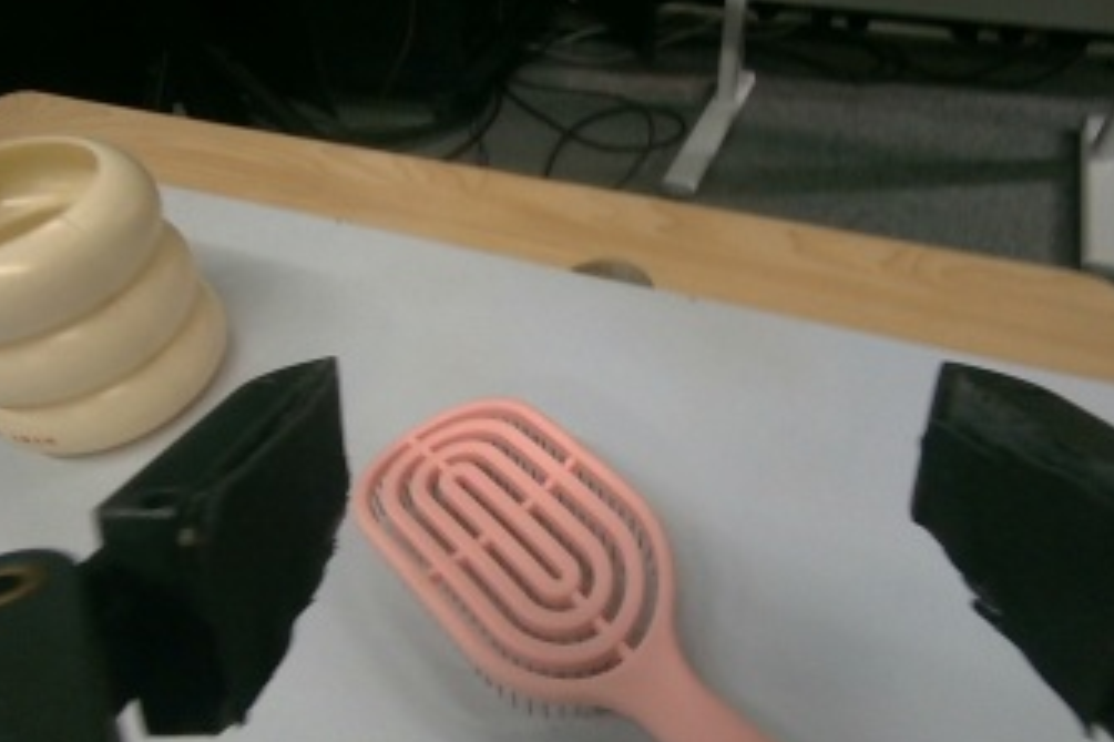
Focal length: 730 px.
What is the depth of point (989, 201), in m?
1.37
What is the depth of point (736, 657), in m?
0.23
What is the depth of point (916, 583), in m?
0.24
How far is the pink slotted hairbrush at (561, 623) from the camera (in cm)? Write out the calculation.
Physical size: about 6.5 cm
Opposite edges: (492, 681), (663, 539)
Size in the image = sqrt((663 - 492)^2 + (681 - 539)^2) = 222 px
Distance = focal length * physical size / size in the image = 730 * 6.5 / 222 = 21.4 cm
